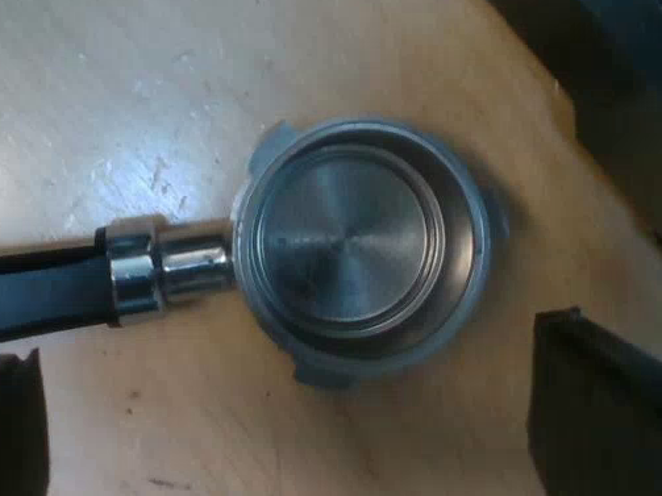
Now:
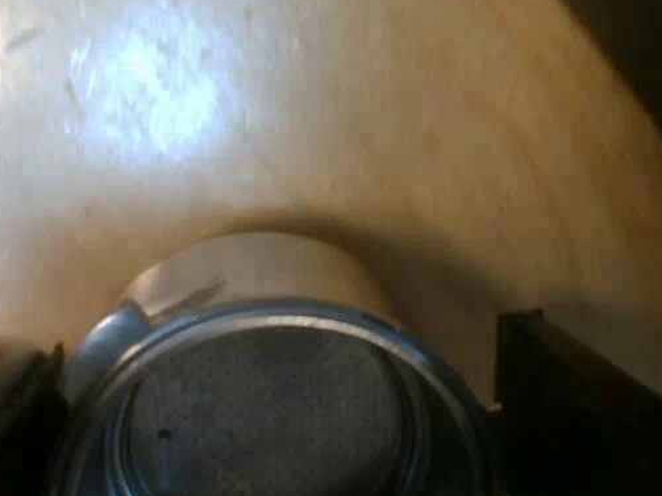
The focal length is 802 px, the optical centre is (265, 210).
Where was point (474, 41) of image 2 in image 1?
[449, 49]
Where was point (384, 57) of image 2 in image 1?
[398, 59]
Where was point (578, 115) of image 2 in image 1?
[512, 90]
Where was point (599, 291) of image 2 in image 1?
[536, 199]
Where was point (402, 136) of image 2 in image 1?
[410, 106]
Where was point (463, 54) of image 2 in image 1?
[443, 57]
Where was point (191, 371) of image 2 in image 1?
[299, 233]
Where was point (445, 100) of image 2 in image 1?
[435, 84]
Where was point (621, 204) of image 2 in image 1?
[543, 144]
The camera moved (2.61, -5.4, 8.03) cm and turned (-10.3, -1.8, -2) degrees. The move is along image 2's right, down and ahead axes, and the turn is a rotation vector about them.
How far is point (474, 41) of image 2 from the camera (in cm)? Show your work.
In image 1: (449, 49)
Lens distortion: small
Without the rotation = (449, 49) rotated by (10.3, 1.8, 2) degrees = (495, -103)
Disparity in y = -103 − 41 = -144 px
Pixels from centre = -103 − 210 = -313 px
Depth = (focal length × move down − pixels from centre × move ahead) ÷ disparity = (802 × (-5.4) − (-313) × 8.03) ÷ (-144) = (-4330.8 − (-2513.39)) ÷ (-144) = -1817.41 ÷ (-144) = 12.6 cm
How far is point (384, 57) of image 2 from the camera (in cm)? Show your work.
In image 1: (398, 59)
Lens distortion: small
Without the rotation = (398, 59) rotated by (10.3, 1.8, 2) degrees = (440, -93)
Disparity in y = -93 − 57 = -150 px
Pixels from centre = -93 − 210 = -303 px
Depth = (focal length × move down − pixels from centre × move ahead) ÷ disparity = (802 × (-5.4) − (-303) × 8.03) ÷ (-150) = (-4330.8 − (-2433.09)) ÷ (-150) = -1897.71 ÷ (-150) = 12.7 cm
